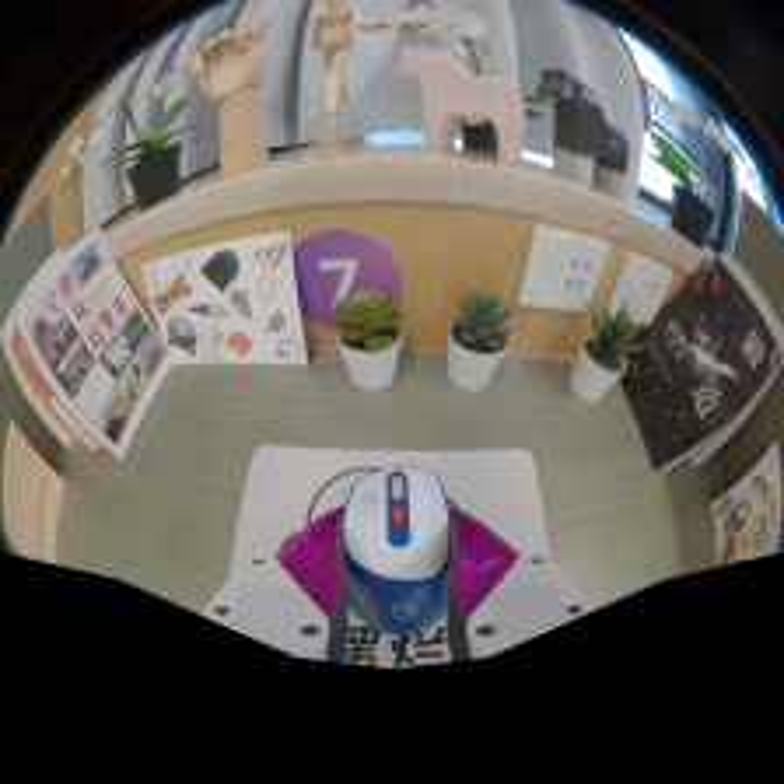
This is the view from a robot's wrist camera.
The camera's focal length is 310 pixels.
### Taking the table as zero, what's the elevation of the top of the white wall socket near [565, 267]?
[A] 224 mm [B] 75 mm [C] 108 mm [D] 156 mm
[D]

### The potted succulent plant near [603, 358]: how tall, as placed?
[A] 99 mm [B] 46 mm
[A]

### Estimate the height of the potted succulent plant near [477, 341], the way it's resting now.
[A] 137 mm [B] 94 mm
[B]

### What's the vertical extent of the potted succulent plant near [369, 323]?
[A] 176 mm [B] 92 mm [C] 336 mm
[B]

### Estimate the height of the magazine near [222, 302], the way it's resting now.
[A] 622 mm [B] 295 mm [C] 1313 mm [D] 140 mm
[D]

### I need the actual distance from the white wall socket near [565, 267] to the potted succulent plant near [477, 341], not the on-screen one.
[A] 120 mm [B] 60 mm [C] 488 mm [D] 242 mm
[A]

